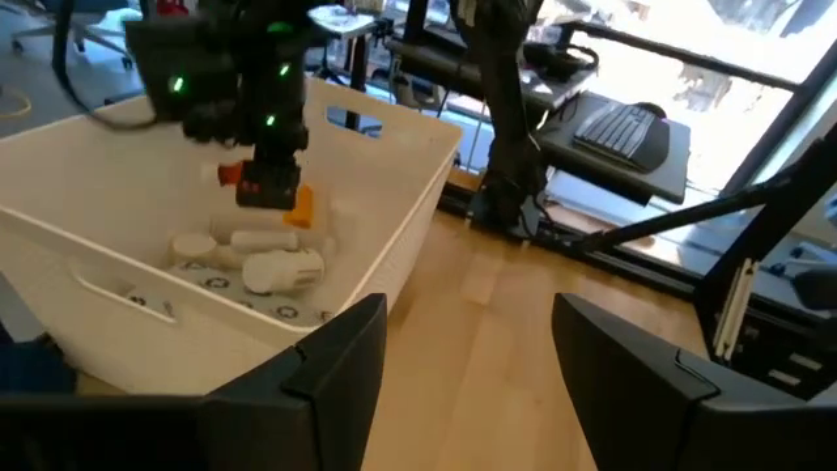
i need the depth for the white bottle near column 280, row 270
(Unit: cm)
48 cm
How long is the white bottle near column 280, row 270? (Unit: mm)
97 mm
